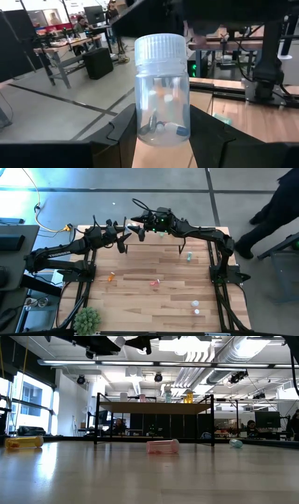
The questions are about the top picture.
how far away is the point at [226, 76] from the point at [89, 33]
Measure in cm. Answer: 331.3
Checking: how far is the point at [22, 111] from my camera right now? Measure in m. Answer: 2.555
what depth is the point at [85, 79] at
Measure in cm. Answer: 352.1
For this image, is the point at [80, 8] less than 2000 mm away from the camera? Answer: No.
